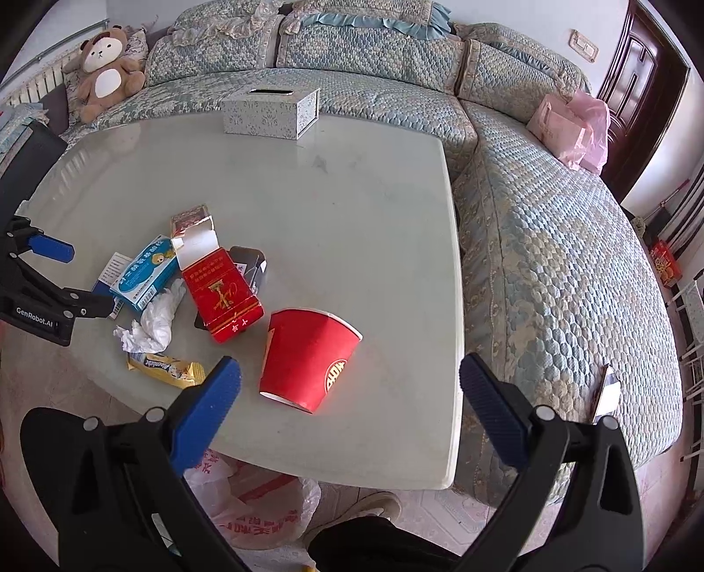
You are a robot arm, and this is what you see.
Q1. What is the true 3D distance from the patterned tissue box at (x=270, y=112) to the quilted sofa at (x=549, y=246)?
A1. 657 millimetres

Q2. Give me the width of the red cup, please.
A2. 72 millimetres

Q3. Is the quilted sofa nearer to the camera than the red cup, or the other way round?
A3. the red cup

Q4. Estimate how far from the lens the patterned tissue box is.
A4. 440 millimetres

